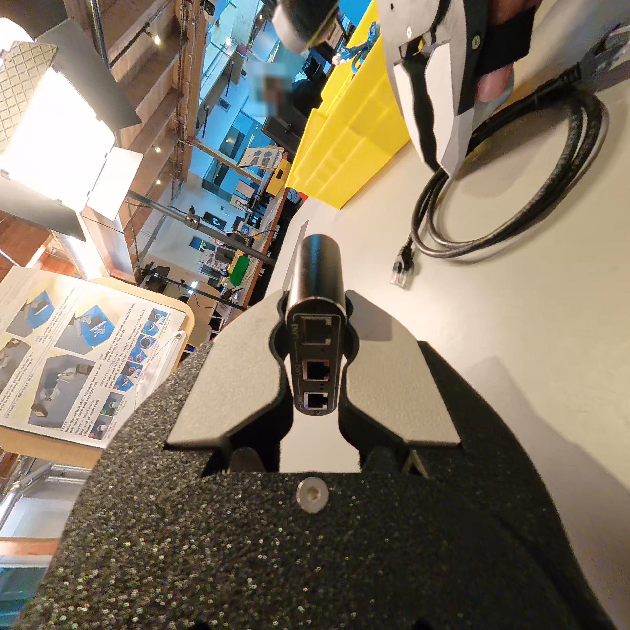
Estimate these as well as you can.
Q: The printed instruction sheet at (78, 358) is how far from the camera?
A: Depth: 504 millimeters.
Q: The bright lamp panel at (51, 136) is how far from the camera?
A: Depth: 495 millimeters.
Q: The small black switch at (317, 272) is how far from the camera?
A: Depth: 101 millimeters.
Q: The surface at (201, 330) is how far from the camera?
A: Depth: 1888 millimeters.
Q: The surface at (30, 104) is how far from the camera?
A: Depth: 375 millimeters.
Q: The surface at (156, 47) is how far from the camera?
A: Depth: 4875 millimeters.
